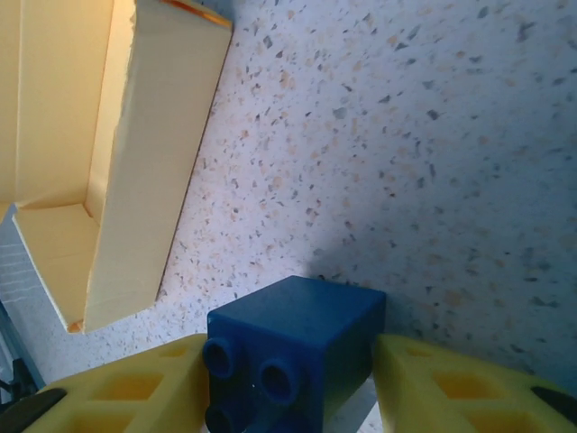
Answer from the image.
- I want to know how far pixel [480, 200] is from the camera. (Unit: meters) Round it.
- 0.08 meters.
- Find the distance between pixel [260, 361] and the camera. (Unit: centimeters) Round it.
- 8 centimeters.
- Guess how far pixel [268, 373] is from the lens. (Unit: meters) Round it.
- 0.07 meters.
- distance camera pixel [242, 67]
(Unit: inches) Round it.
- 5 inches.
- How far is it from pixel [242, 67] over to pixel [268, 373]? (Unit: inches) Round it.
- 4 inches.
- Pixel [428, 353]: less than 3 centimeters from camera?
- No.
